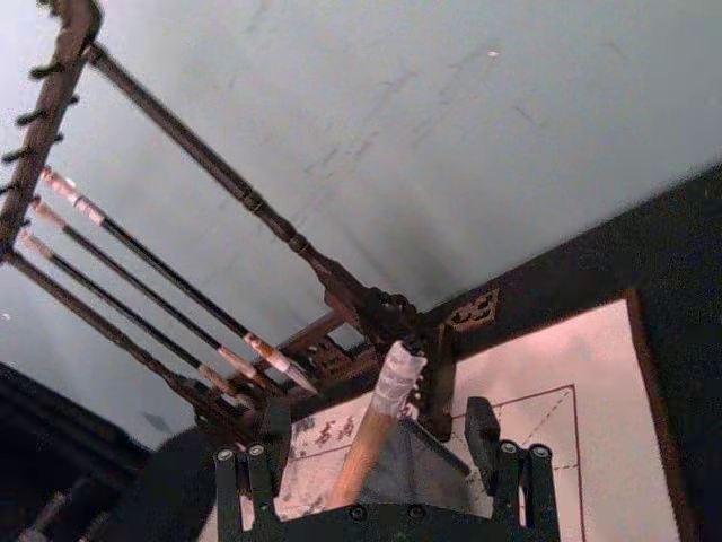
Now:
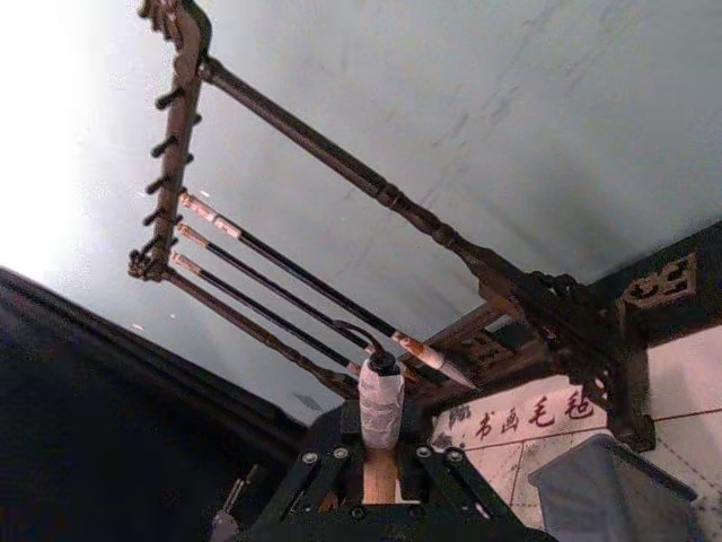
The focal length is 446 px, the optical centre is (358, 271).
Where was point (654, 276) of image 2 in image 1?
[470, 305]
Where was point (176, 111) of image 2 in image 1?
[51, 86]
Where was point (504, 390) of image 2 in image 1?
[346, 400]
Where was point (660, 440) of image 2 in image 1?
[454, 433]
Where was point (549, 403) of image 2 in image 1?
hidden
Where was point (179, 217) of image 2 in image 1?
[37, 197]
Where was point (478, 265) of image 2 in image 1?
[325, 274]
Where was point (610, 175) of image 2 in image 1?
[444, 219]
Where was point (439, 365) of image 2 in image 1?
[285, 368]
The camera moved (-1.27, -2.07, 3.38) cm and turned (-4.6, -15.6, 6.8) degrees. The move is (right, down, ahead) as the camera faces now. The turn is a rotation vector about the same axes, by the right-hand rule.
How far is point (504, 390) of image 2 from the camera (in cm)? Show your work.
Same point in image 1: (346, 400)
Lens distortion: small
Without the rotation = (346, 400) rotated by (4.6, 15.6, -6.8) degrees = (482, 359)
Parallax in y = 359 - 390 = -31 px
Pixels from centre = 359 - 271 = 88 px
Depth = (focal length * move down - pixels from centre * move ahead) / parallax = (446 * (-2.07) - 88 * 3.38) / (-31) = (-923.22 - 297.44) / (-31) = -1220.66 / (-31) = 39.4 cm
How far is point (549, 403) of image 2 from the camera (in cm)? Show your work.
Same point in image 1: hidden, so can't triangulate
Depth by eye ≈ 34.2 cm
